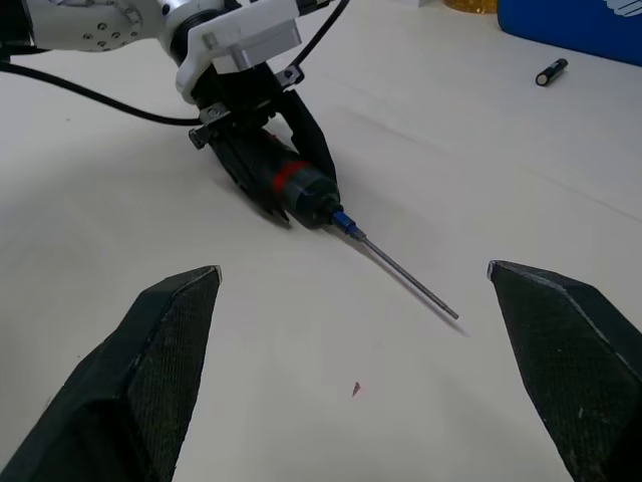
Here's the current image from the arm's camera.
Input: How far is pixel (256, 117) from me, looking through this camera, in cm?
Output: Pixel (256, 117) sits about 27.2 centimeters away.
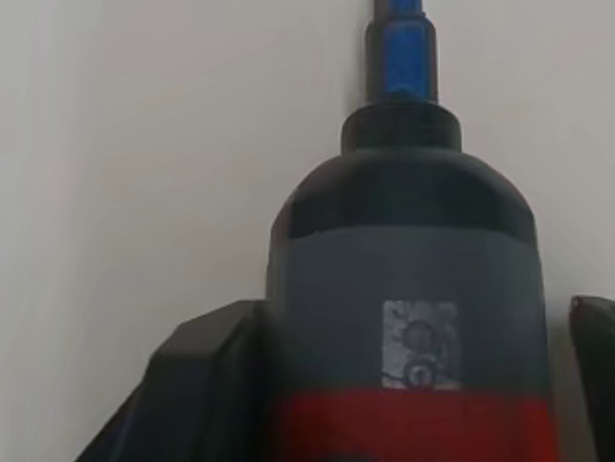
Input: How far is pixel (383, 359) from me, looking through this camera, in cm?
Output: Pixel (383, 359) sits about 8.3 centimeters away.
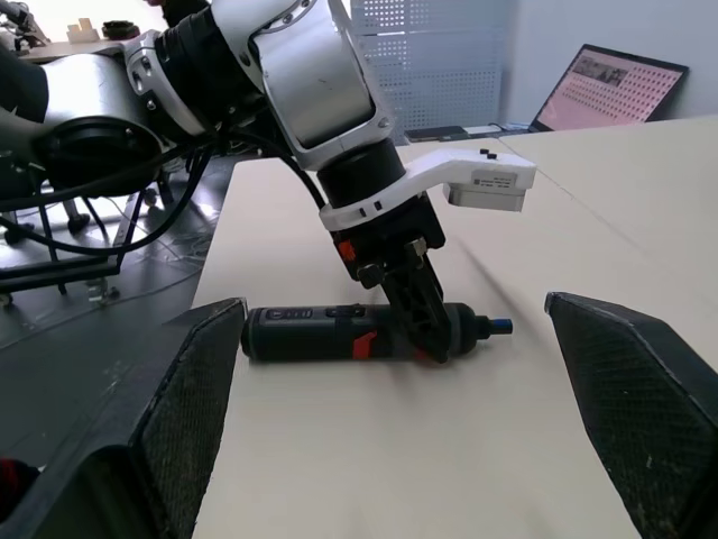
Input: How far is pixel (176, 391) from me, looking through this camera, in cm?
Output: Pixel (176, 391) sits about 6.6 centimeters away.
